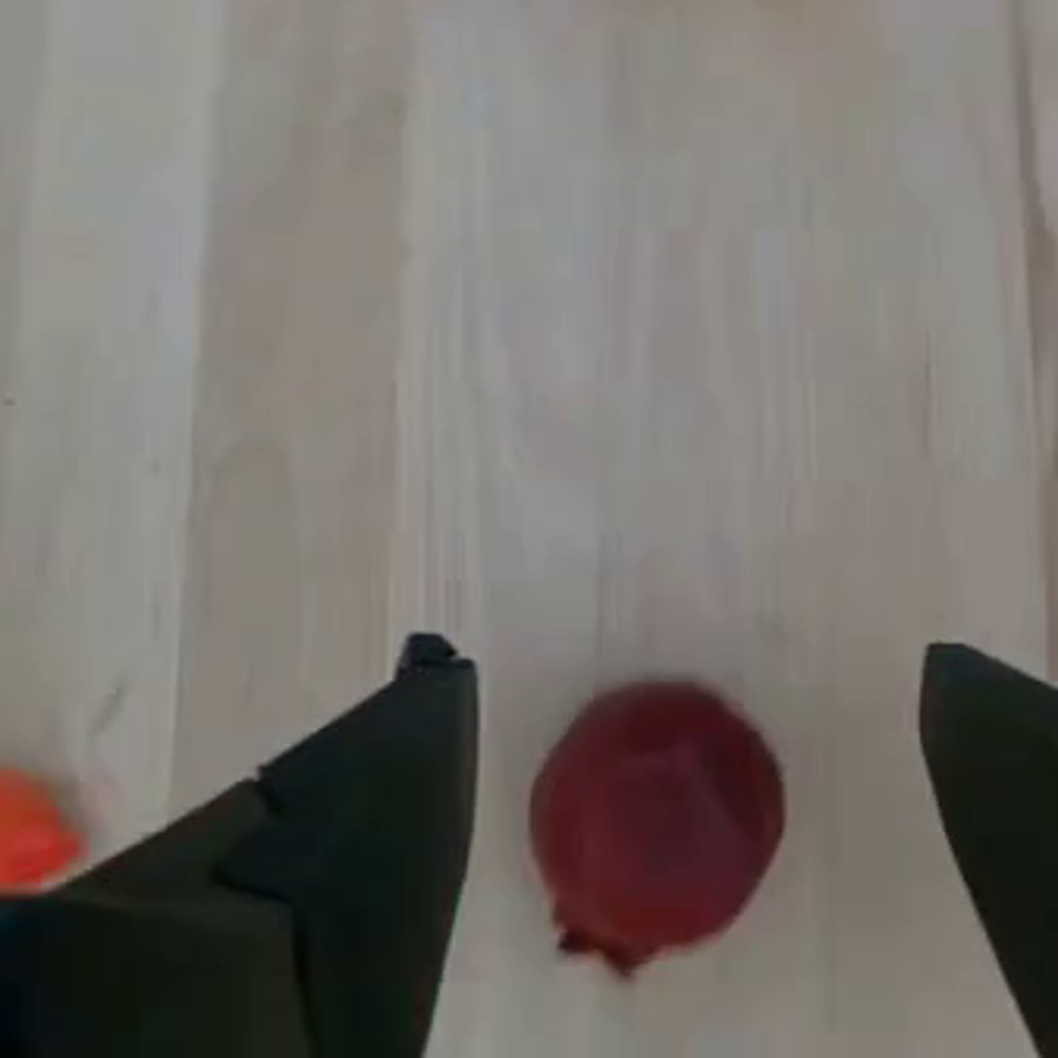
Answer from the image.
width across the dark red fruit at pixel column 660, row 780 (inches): 1.7
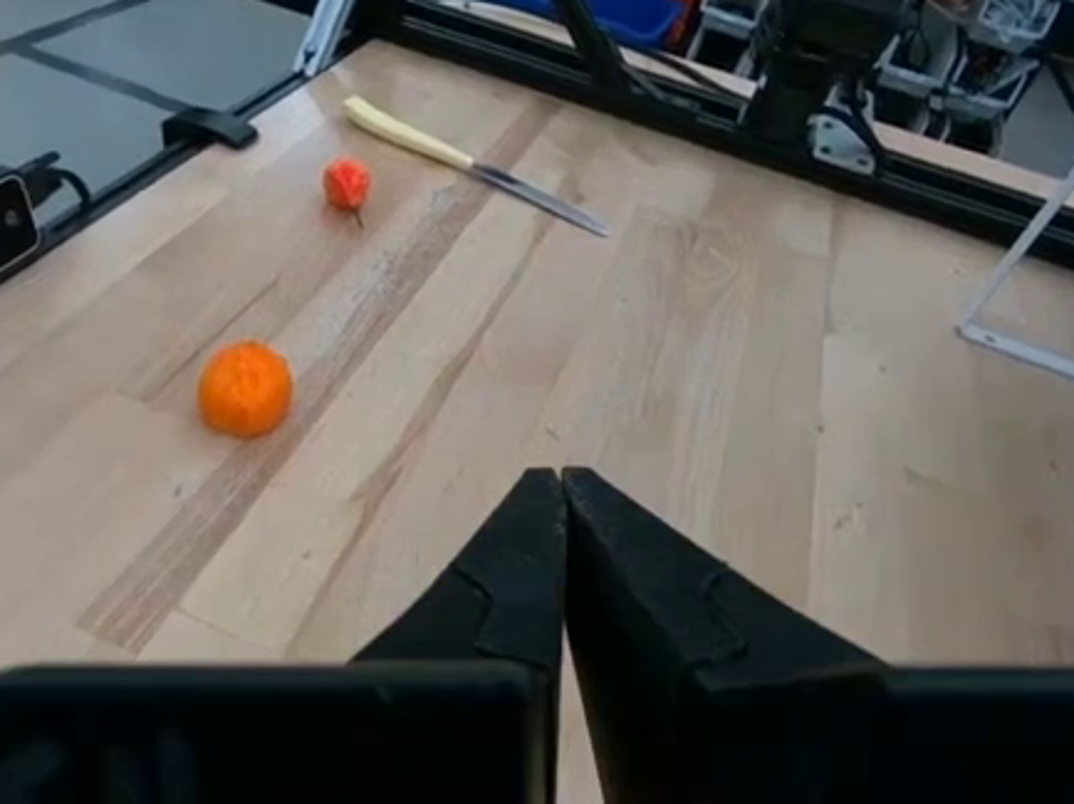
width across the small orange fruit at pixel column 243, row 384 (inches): 1.6
